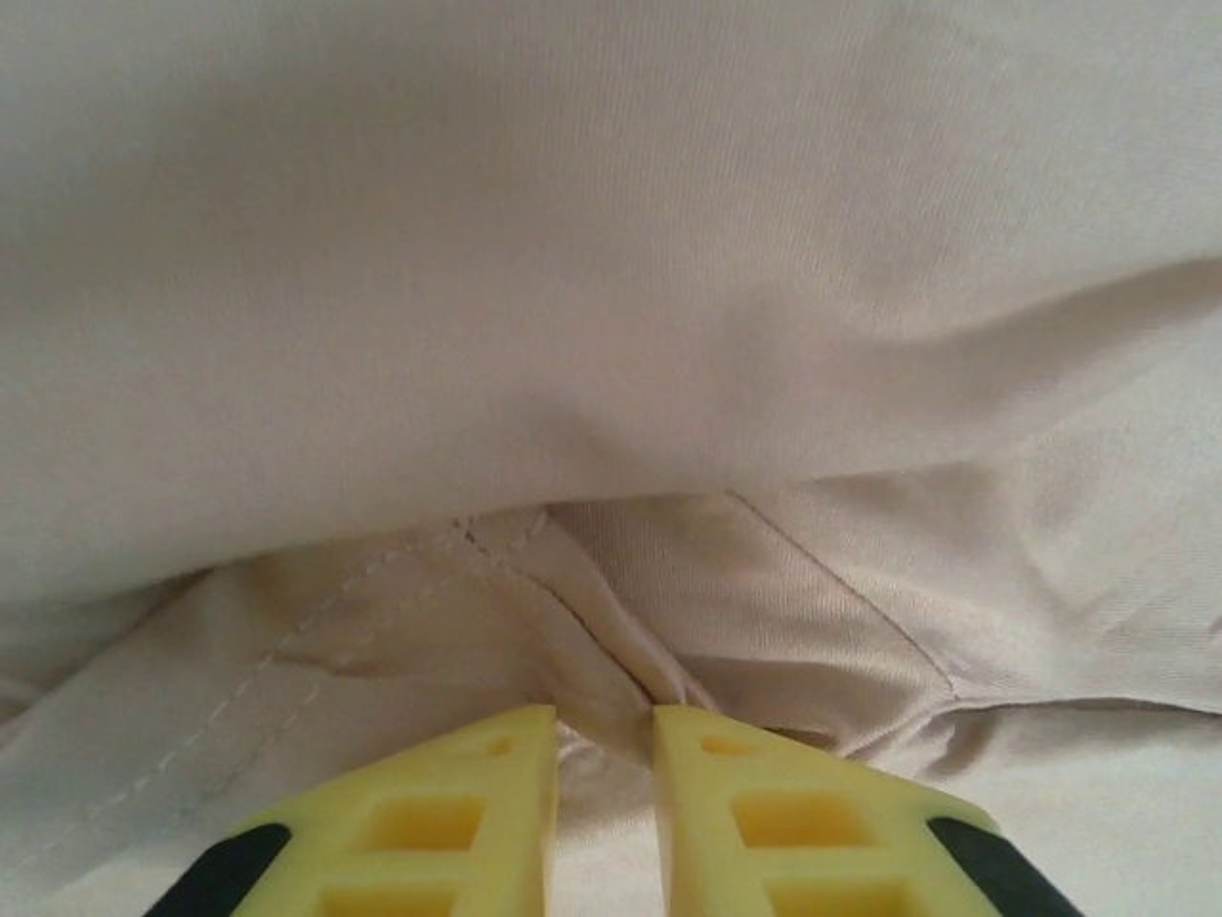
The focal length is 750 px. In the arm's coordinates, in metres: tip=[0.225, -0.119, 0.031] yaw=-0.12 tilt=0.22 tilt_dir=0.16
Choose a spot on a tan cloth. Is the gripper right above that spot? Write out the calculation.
Tan cloth: pixel (384, 291)
Spot straight below the gripper: (601, 728)
Offset right in the picture ≈ -0.022 m
Offset up in the picture ≈ 0.054 m
Picture right, in the arm's axes = (cos(yaw), sin(yaw)) = (cos(-0.12), sin(-0.12)) = (0.993, -0.120)
Picture up, in the arm's axes = (-sin(yaw), cos(yaw)) = (0.120, 0.993)
Move = offset right * picture right + offset up * picture up = -0.022 * (0.993, -0.120) + 0.054 * (0.120, 0.993) = (-0.015, 0.056) m
Target = tip + move = (0.225, -0.119) + (-0.015, 0.056) = (0.210, -0.063) m
Distance to move = sqrt((-0.015)^2 + 0.056^2) = 0.058 m
Lined up (within 0.02 m)? 0.058 >= 0.02, so no
